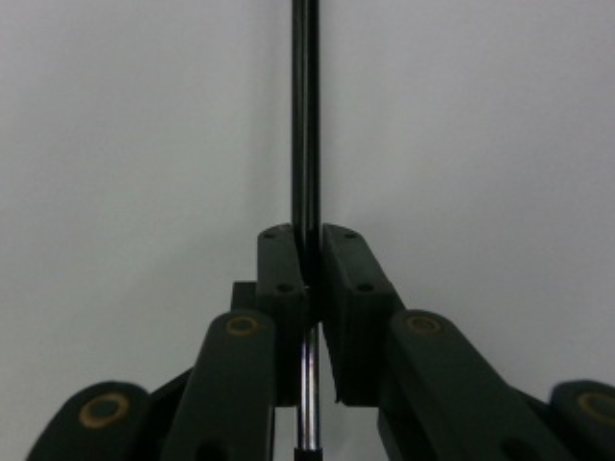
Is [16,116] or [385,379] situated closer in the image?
[385,379]

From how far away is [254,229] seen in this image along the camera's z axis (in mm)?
124

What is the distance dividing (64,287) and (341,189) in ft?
0.29

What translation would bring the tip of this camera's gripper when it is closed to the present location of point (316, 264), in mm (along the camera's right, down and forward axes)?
(2, 0, -14)

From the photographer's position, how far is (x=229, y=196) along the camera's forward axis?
12.4cm

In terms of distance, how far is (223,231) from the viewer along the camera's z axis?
0.403 ft

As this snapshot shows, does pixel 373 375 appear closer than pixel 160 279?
Yes

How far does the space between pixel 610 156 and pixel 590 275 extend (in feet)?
0.12

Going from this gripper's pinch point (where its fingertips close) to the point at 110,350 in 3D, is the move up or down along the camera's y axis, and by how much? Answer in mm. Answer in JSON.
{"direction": "down", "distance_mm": 28}

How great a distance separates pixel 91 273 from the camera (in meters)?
0.12

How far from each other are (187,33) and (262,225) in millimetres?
64

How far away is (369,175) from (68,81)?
3.81 inches

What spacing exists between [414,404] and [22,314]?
11.6cm

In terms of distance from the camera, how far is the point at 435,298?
12.6cm

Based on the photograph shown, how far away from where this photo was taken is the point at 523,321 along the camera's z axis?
12.7 cm

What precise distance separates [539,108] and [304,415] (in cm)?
11.2

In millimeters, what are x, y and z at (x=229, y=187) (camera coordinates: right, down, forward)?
(-23, -13, 124)

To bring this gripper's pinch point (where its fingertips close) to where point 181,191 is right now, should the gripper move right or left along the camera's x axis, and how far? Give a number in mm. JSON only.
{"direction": "left", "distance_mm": 38}

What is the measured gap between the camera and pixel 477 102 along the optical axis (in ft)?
0.43

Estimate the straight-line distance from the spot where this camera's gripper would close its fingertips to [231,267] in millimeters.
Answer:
24

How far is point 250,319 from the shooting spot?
6.8cm

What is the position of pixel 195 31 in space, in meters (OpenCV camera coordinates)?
(-0.035, -0.061, 0.125)

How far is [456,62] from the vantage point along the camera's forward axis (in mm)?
130

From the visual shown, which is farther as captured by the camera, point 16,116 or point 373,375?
point 16,116

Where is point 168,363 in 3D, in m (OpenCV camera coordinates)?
(-0.041, 0.039, 0.120)
